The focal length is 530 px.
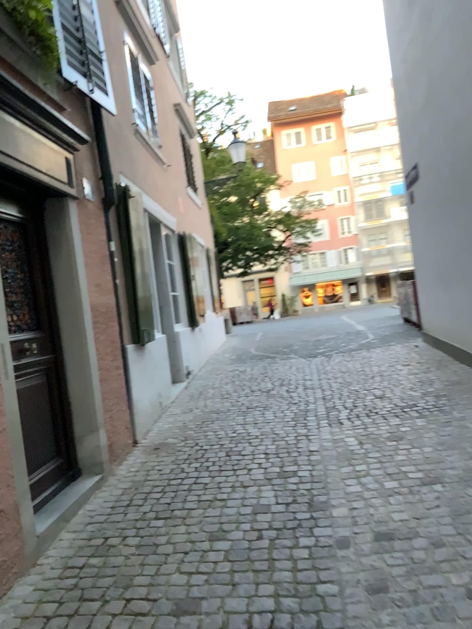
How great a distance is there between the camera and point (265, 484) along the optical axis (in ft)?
11.1

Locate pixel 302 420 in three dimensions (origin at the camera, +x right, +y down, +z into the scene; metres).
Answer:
(0.60, 1.00, 4.70)

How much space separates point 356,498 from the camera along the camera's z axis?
303 cm

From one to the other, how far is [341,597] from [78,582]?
122 centimetres

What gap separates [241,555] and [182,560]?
11.4 inches

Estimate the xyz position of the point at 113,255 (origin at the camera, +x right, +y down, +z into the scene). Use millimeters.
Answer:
(-1056, -452, 4594)

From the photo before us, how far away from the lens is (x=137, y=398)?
4867 mm

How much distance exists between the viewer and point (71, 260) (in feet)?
12.7

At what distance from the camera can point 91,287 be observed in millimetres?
4055

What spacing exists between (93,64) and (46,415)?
301 centimetres

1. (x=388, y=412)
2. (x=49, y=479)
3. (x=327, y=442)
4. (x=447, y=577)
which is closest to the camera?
(x=447, y=577)

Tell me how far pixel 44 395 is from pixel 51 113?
183 cm

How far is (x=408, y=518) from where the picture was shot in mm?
2709

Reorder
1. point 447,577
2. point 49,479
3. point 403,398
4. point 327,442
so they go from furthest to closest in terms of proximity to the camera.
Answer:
point 403,398, point 327,442, point 49,479, point 447,577

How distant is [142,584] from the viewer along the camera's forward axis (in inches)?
95.1

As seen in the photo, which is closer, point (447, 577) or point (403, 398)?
point (447, 577)

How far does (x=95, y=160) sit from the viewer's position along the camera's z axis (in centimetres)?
446

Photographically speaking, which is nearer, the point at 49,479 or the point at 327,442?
the point at 49,479

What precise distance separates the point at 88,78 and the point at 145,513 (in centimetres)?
342

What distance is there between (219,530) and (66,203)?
8.08 feet

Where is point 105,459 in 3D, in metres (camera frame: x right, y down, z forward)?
(-0.97, 1.14, 3.97)

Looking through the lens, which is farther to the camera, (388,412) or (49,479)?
(388,412)

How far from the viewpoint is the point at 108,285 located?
4391 mm
